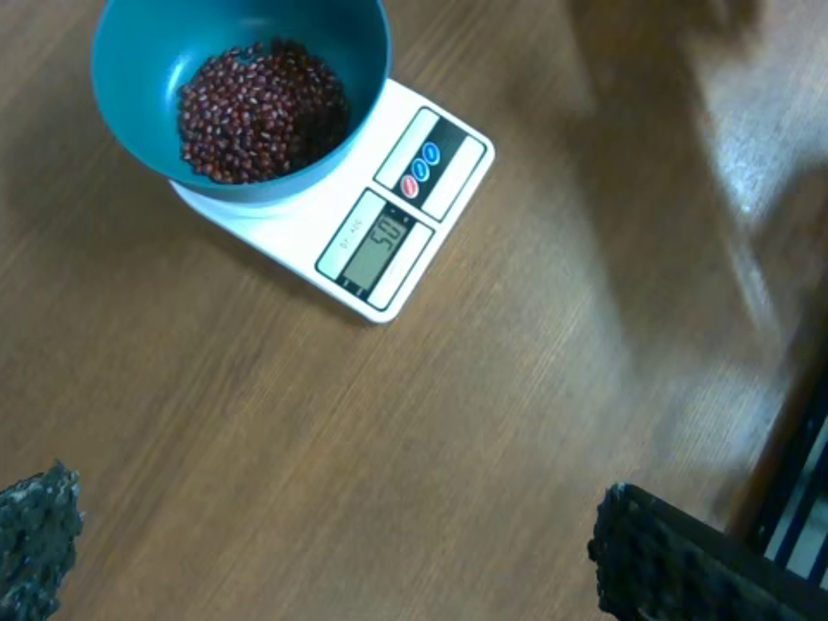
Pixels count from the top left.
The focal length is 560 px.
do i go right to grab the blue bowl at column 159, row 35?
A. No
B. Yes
A
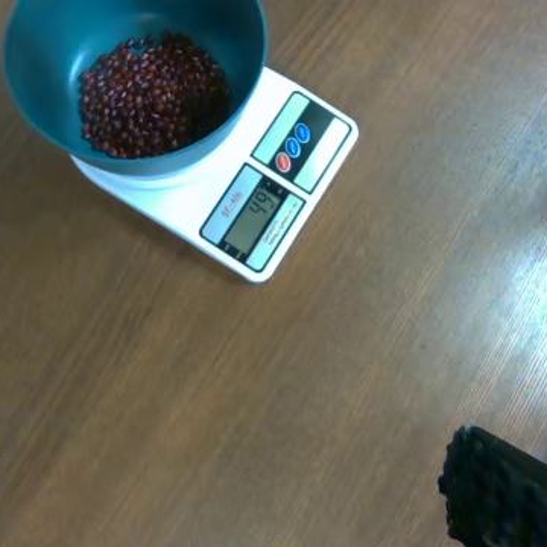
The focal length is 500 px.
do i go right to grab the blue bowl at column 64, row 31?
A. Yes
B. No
B
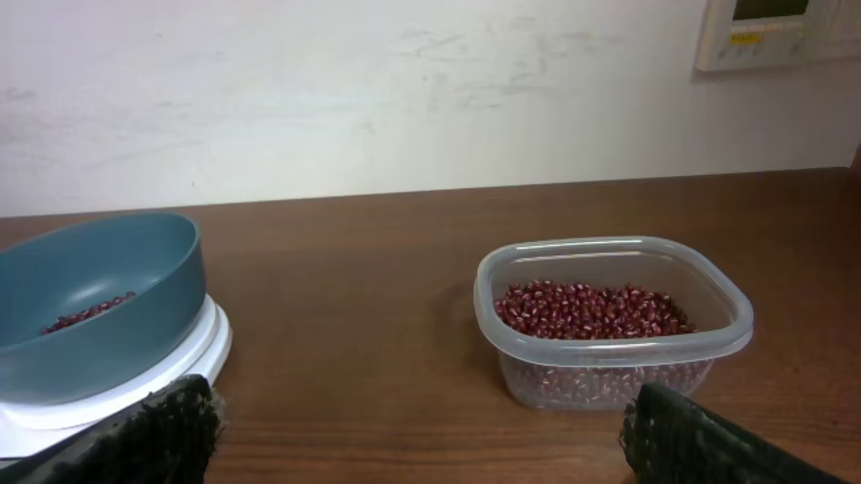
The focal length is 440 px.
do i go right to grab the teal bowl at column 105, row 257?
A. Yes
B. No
B
